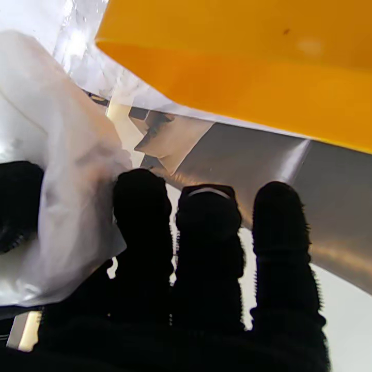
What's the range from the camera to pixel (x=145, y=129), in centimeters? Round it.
Maybe 79 centimeters.
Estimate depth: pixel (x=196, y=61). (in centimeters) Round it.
Around 22 centimeters.
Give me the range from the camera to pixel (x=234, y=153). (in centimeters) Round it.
Around 59 centimeters.
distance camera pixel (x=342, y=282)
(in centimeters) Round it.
The camera is 43 centimeters from pixel (x=342, y=282).
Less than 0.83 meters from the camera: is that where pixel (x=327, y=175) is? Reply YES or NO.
YES
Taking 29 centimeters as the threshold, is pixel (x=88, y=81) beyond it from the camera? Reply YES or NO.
YES
